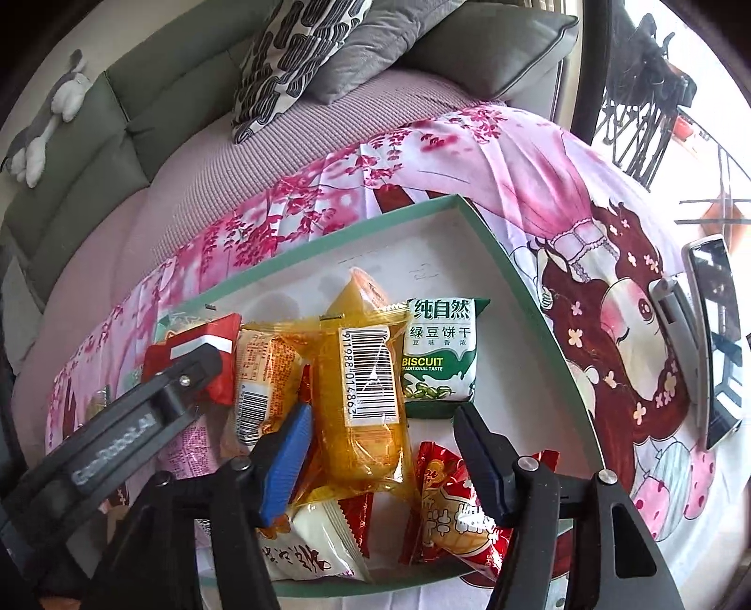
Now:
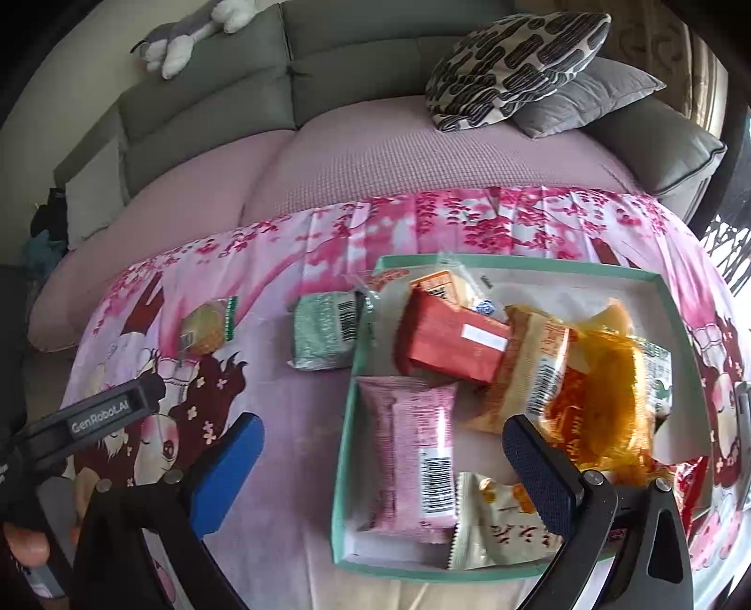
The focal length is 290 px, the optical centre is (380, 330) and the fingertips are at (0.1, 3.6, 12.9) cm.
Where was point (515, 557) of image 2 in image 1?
[294, 576]
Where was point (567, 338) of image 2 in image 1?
[272, 351]
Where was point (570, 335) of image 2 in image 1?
[279, 345]
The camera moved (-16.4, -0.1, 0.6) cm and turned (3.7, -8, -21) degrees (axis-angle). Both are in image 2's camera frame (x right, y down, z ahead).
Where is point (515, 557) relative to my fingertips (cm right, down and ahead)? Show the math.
Same point in image 1: (294, 576)
Lens distortion: too large to triangulate
Depth ≈ 11.5 cm
Right of the camera ≈ 7.8 cm
Down from the camera ≈ 13.2 cm
From the fingertips = (right, down, depth) - fingertips = (7.8, 13.2, 11.5) - (0.1, 3.6, 12.9) = (7.7, 9.6, -1.4) cm
Is that point where the fingertips would close? no
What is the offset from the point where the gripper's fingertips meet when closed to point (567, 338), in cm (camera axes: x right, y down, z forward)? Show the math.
Same point in image 1: (272, 351)
Lens distortion: too large to triangulate
Depth ≈ 15.9 cm
Right of the camera ≈ 12.1 cm
Down from the camera ≈ 0.5 cm
From the fingertips = (right, down, depth) - fingertips = (12.1, 0.5, 15.9) - (0.1, 3.6, 12.9) = (12.0, -3.1, 3.0) cm
Is that point where the fingertips would close? no
